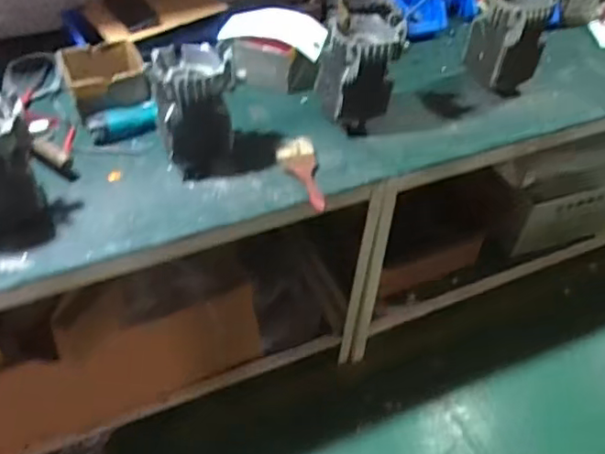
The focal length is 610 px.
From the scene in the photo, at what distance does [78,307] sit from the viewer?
133.3 cm

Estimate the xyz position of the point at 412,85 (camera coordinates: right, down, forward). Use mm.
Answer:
(268, -344, 1470)

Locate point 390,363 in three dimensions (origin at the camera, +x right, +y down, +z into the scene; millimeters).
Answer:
(247, 386, 1706)

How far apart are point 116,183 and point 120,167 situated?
0.037 m

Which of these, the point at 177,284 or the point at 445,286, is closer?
the point at 177,284

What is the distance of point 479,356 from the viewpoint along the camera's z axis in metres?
1.758

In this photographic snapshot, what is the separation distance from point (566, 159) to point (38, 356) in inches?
59.83

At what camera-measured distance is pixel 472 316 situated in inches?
69.18

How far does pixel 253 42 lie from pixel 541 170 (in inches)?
39.41

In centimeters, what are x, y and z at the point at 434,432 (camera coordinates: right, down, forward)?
(35.3, 55.2, 162.4)

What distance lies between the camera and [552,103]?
1.429 m

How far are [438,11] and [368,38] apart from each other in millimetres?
525

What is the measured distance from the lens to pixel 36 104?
4.204 feet

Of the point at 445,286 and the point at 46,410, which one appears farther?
the point at 445,286

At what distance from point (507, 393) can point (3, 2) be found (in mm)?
1627

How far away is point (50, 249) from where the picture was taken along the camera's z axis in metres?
1.027

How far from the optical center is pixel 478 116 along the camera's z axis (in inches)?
54.25

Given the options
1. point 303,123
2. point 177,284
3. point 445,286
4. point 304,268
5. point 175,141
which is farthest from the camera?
point 445,286

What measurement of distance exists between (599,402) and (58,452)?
144.7 centimetres

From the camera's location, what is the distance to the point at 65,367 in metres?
1.351

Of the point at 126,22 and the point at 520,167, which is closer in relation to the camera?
the point at 126,22

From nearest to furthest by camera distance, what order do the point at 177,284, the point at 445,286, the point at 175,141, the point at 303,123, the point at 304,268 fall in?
the point at 175,141 → the point at 303,123 → the point at 177,284 → the point at 304,268 → the point at 445,286

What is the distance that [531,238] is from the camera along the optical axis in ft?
6.443
